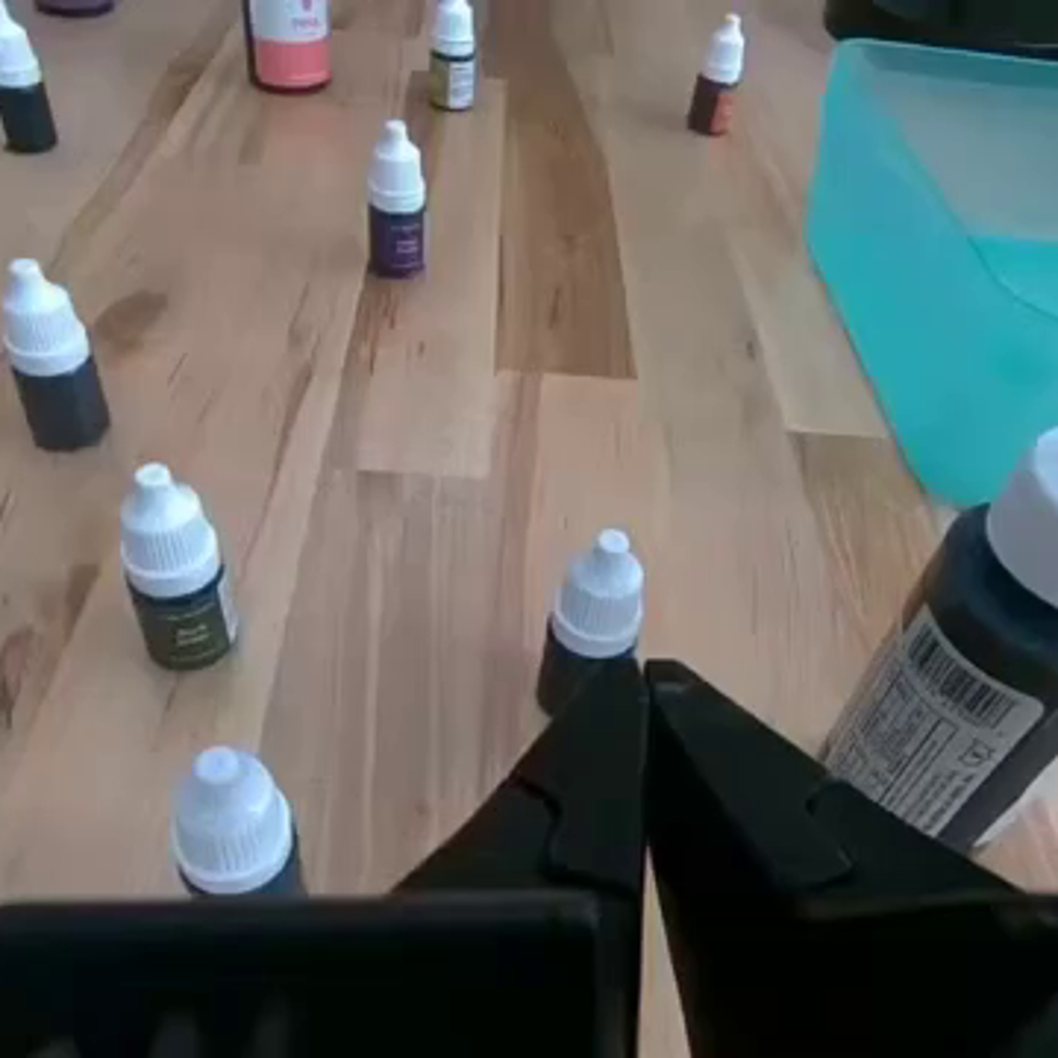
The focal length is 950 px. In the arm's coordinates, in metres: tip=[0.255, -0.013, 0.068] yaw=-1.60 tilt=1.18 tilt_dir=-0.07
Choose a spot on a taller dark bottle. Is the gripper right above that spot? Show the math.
Taller dark bottle: at (1035, 633)
Going straight down, the gripper lands at: (567, 985)
Error right in the image ≈ 0.057 m
Error up in the image ≈ 0.020 m
Image right, in the arm's axes = (cos(yaw), sin(yaw)) = (cos(-1.60), sin(-1.60)) = (-0.029, -1.000)
Image up, in the arm's axes = (-sin(yaw), cos(yaw)) = (1.000, -0.029)
Move = error right × image right + error up × image up = 0.057 × (-0.029, -1.000) + 0.020 × (1.000, -0.029) = (0.018, -0.058) m
Goal = tip + move = (0.255, -0.013) + (0.018, -0.058) = (0.273, -0.071) m
Distance to move = √(0.018² + (-0.058)²) = 0.061 m
Lined up (within 0.02 m)? 0.061 ≥ 0.02, so no
